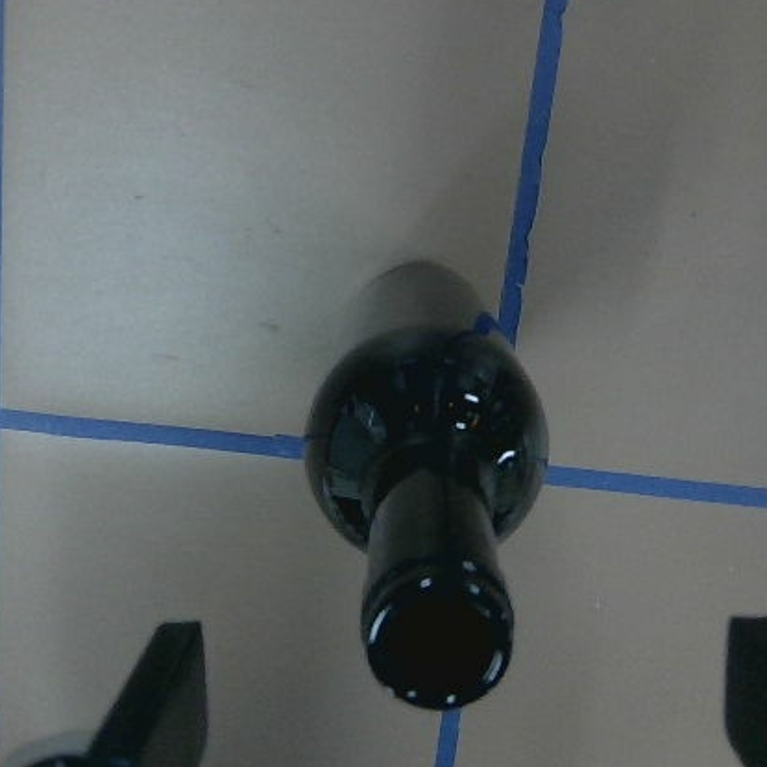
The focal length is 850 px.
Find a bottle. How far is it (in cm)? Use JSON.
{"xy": [427, 438], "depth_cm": 21.8}
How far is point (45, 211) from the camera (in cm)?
38.8
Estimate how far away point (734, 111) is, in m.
0.372
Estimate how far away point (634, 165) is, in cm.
37.8
